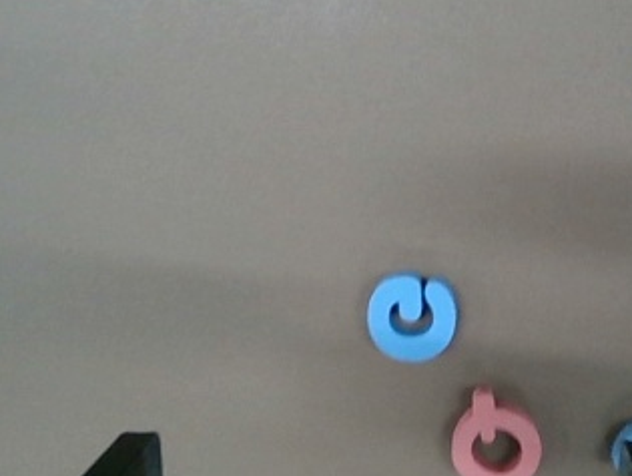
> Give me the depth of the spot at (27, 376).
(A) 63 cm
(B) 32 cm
B
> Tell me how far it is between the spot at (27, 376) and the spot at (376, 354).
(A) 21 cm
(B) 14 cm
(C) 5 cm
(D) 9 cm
B
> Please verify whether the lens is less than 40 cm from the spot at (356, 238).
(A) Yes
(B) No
A
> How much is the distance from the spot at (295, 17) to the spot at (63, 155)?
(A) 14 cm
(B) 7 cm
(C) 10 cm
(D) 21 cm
C
